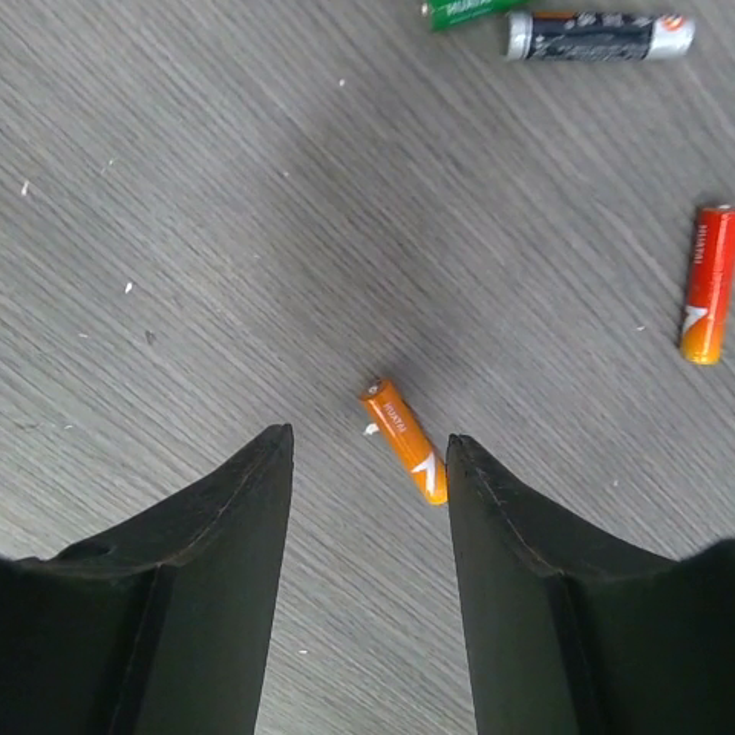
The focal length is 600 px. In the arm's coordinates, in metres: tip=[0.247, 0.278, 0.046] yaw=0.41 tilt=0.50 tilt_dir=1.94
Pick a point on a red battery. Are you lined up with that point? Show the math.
Red battery: at (708, 284)
Going straight down, the gripper lands at: (367, 400)
Gap right in the picture ~ 0.091 m
Gap up in the picture ~ 0.034 m
Picture right, in the arm's axes = (cos(yaw), sin(yaw)) = (cos(0.41), sin(0.41)) = (0.917, 0.399)
Picture up, in the arm's axes = (-sin(yaw), cos(yaw)) = (-0.399, 0.917)
Move = gap right * picture right + gap up * picture up = 0.091 * (0.917, 0.399) + 0.034 * (-0.399, 0.917) = (0.070, 0.067) m
New position = tip + move = (0.247, 0.278) + (0.070, 0.067) = (0.317, 0.345) m
Distance to move = sqrt(0.070**2 + 0.067**2) = 0.097 m
Lined up (within 0.02 m)? 0.097 >= 0.02, so no
